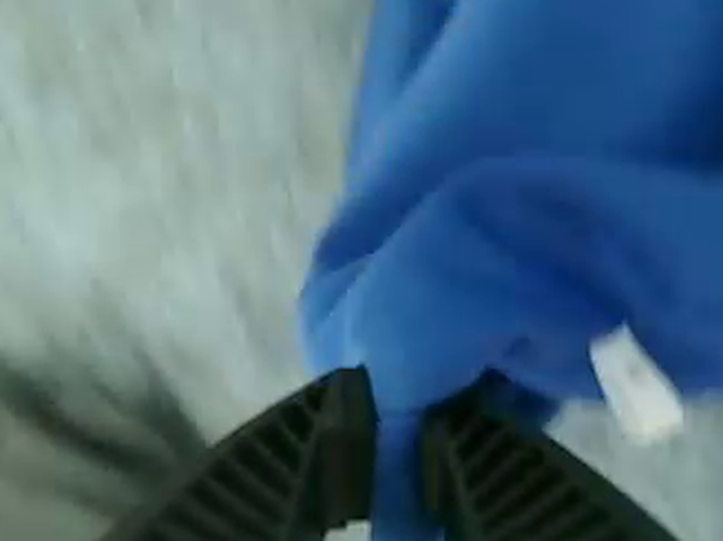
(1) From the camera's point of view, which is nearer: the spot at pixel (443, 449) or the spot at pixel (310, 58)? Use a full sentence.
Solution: From the camera's viewpoint, the closer of the spot at pixel (443, 449) and the spot at pixel (310, 58) is the spot at pixel (443, 449).
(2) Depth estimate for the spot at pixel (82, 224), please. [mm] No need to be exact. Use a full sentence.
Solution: The depth of the spot at pixel (82, 224) is 274 mm.
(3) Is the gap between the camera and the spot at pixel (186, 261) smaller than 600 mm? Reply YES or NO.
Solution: YES
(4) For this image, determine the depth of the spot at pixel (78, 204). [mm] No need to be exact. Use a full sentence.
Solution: The camera's distance to the spot at pixel (78, 204) comes out to 273 mm.
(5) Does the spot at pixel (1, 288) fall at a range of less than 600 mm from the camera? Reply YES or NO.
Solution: YES
